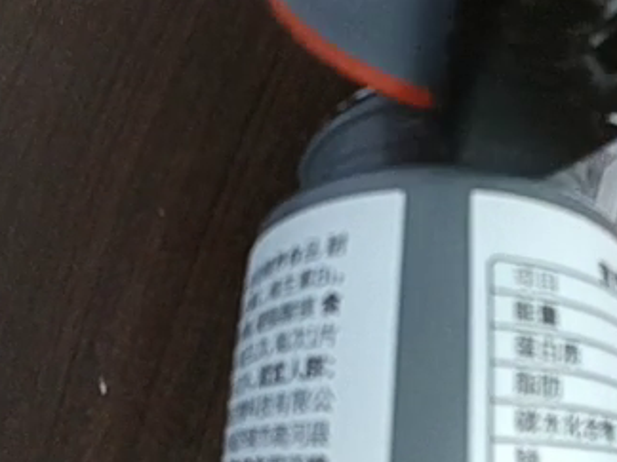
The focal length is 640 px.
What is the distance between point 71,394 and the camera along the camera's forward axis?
0.470ft

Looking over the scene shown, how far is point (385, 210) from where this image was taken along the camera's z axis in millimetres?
62

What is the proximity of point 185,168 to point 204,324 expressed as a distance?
0.036 metres

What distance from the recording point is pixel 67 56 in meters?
0.161

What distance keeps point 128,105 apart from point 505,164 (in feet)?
0.374

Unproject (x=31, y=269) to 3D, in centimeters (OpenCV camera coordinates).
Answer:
(-7.0, 0.8, 15.1)

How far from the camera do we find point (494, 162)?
0.207 ft

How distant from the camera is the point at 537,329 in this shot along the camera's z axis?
0.055 metres

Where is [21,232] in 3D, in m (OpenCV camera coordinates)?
(-0.073, 0.000, 0.154)

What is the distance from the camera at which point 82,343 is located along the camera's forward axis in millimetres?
145

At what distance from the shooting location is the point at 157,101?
15.2cm

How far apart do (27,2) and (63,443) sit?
12.0 cm

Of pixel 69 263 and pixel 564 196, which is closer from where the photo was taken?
pixel 564 196

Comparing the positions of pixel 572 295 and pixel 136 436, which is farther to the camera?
pixel 136 436

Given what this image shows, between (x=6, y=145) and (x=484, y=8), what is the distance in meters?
0.147

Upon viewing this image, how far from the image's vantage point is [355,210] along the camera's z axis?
0.064 metres

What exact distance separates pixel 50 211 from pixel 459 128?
0.122m

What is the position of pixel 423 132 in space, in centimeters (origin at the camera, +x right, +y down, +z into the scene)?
(1.3, -1.1, 7.1)

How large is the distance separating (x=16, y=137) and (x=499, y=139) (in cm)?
14.0

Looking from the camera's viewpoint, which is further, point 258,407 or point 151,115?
point 151,115

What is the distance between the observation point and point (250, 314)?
0.071 meters
